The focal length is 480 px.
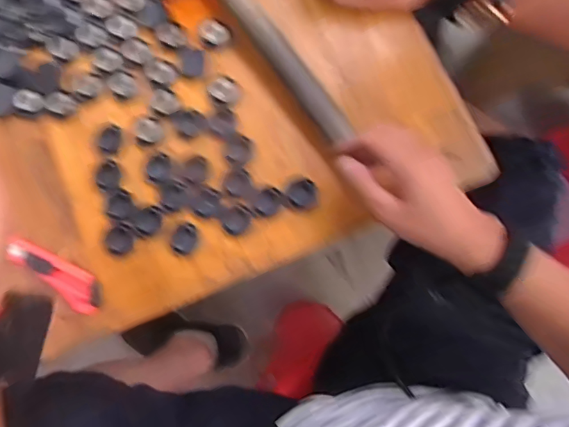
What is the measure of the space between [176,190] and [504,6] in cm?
37.6

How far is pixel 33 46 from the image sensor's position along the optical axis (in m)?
0.481

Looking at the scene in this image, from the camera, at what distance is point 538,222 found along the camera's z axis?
2.113ft

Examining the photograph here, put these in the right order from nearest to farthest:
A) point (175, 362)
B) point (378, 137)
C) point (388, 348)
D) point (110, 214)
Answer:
point (378, 137) < point (110, 214) < point (388, 348) < point (175, 362)

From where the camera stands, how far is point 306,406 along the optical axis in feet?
1.786

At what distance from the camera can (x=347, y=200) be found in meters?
0.464

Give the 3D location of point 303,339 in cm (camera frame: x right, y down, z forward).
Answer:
(3.2, 22.3, 86.1)

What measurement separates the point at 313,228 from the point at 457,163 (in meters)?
0.158

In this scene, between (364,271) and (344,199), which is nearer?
(344,199)

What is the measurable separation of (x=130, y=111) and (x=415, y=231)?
0.996 ft

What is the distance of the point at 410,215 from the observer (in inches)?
15.46

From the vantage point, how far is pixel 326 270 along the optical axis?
97.8 centimetres

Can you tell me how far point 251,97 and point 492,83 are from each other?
0.705 metres

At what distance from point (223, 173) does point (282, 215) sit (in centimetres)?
7.2

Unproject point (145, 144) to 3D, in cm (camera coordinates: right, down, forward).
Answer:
(-14.4, -7.2, 47.8)

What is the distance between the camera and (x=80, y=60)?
491mm

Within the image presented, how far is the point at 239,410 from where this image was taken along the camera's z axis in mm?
620

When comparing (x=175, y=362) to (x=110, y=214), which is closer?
(x=110, y=214)

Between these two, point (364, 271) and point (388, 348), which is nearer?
point (388, 348)

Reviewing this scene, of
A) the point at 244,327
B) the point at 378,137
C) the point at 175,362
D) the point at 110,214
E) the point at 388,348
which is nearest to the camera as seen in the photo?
the point at 378,137

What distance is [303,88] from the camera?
479mm

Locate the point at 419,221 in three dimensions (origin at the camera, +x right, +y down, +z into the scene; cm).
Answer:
(10.4, 0.6, 39.1)

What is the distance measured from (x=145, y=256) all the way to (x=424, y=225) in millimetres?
257
